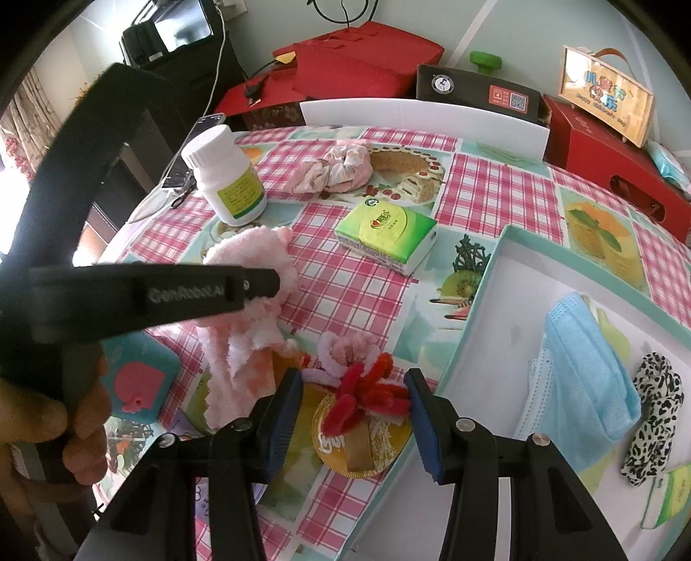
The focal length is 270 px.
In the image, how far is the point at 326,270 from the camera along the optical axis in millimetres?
200

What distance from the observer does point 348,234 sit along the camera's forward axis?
0.187 metres

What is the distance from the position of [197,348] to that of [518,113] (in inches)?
18.37

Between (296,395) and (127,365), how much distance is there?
0.132 metres

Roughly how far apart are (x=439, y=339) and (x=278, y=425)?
0.113 metres

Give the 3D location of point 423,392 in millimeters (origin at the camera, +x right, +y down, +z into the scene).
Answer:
(28, 34, 96)

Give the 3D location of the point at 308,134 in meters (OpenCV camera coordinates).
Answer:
(-0.062, -0.247, 0.327)

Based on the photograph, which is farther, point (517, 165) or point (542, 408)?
point (517, 165)

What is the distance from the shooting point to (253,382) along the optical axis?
5.47 inches

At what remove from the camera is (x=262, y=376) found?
14.1 centimetres

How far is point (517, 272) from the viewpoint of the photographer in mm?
166

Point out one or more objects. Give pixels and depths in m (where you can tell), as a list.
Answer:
- tray (488, 276): 0.145 m
- blue face mask (578, 367)
- gold disc (362, 440): 0.119 m
- leopard-print scrunchie (652, 406)

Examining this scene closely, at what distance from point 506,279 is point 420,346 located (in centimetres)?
8.0

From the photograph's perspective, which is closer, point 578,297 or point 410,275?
point 578,297

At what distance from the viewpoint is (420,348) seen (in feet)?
0.515

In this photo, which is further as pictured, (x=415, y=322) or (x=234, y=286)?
(x=415, y=322)

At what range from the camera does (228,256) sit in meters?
0.154

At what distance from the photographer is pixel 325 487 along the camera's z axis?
0.124 m
